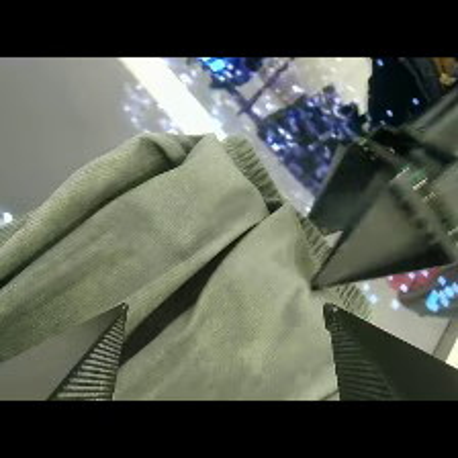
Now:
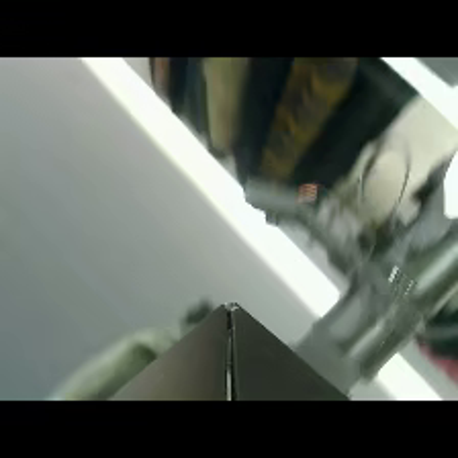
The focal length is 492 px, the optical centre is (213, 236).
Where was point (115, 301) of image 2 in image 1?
[43, 140]
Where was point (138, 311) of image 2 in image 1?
[72, 153]
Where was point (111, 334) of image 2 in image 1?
[40, 179]
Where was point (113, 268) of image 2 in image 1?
[37, 99]
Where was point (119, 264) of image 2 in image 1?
[45, 95]
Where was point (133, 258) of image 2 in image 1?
[63, 88]
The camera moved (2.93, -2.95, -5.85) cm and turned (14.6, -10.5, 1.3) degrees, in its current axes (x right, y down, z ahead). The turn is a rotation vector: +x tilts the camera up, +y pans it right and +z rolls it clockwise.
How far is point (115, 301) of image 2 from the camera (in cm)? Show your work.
Same point in image 1: (43, 140)
Lens distortion: small
Corrected for the turn = (43, 140) rotated by (-14.6, 10.5, -1.3) degrees = (141, 271)
Parallax in y = 271 - 301 = -30 px
Pixels from centre = 271 - 236 = 35 px
Depth = (focal length * move down - pixels from centre * move ahead) / parallax = (492 * (-2.95) - 35 * (-5.85)) / (-30) = (-1451.4 - (-204.75)) / (-30) = -1246.65 / (-30) = 41.6 cm
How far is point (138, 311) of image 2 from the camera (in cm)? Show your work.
Same point in image 1: (72, 153)
Lens distortion: small
Corrected for the turn = (72, 153) rotated by (-14.6, 10.5, -1.3) degrees = (167, 282)
Parallax in x = 167 - 138 = 29 px
Pixels from centre = 167 - 213 = -46 px
Depth = (focal length * move right - pixels from centre * move ahead) / parallax = (492 * 2.93 - (-46) * (-5.85)) / 29 = (1441.56 - 269.1) / 29 = 1172.46 / 29 = 40.4 cm
